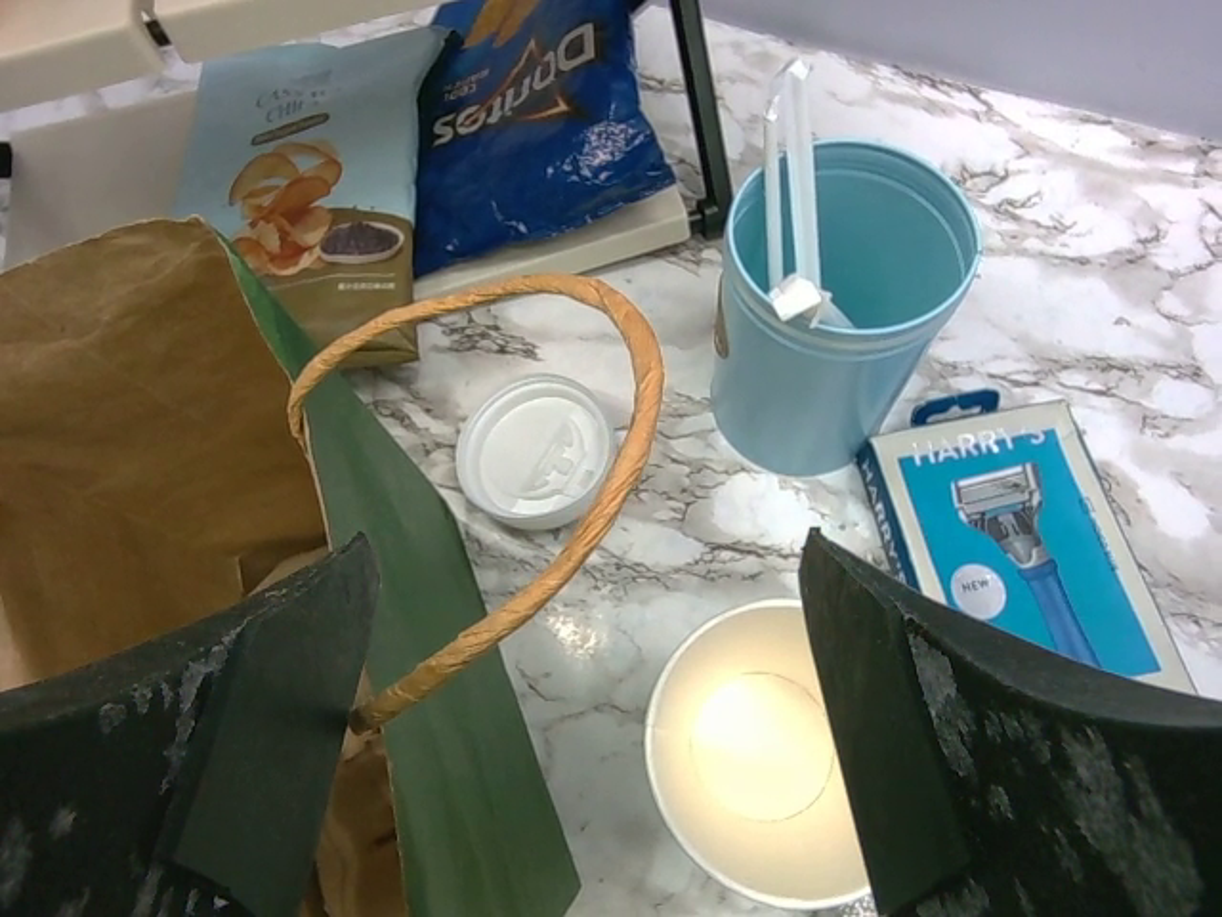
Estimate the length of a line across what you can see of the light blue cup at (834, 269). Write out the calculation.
Real size ≈ 17.6 cm
Edges: (726, 438), (909, 154)
Size in the image = √((909 − 726)² + (438 − 154)²) = 338 px
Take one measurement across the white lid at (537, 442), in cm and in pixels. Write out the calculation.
Real size ≈ 9.3 cm
Edges: (499, 520), (569, 380)
Size in the image = √((569 − 499)² + (520 − 380)²) = 157 px
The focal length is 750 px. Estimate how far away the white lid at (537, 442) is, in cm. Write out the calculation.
Distance from the camera = focal length × real size / size in the image = 750 × 9.3 / 157 = 44.4 cm
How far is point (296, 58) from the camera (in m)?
0.53
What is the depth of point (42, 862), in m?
0.07
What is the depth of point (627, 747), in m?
0.39
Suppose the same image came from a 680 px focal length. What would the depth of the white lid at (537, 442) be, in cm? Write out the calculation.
Distance from the camera = focal length × real size / size in the image = 680 × 9.3 / 157 = 40.3 cm
